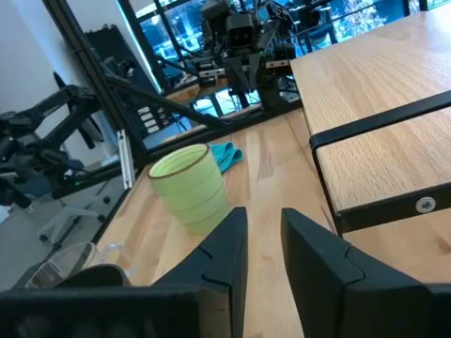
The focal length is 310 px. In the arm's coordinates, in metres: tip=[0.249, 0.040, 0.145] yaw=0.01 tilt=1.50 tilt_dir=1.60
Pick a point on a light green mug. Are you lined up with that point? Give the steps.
Light green mug: at (185, 177)
Where the gripper would land if it went straight down: (285, 254)
Error right in the image ≈ -0.109 m
Error up in the image ≈ 0.238 m
Image right, in the arm's axes = (cos(yaw), sin(yaw)) = (cos(0.01), sin(0.01)) = (1.000, 0.010)
Image up, in the arm's axes = (-sin(yaw), cos(yaw)) = (-0.010, 1.000)
Move = error right × image right + error up × image up = -0.109 × (1.000, 0.010) + 0.238 × (-0.010, 1.000) = (-0.111, 0.237) m
New position = tip + move = (0.249, 0.040) + (-0.111, 0.237) = (0.138, 0.277) m
Length of the move = √((-0.111)² + 0.237²) = 0.262 m
Lined up (within 0.02 m)? 0.262 ≥ 0.02, so no
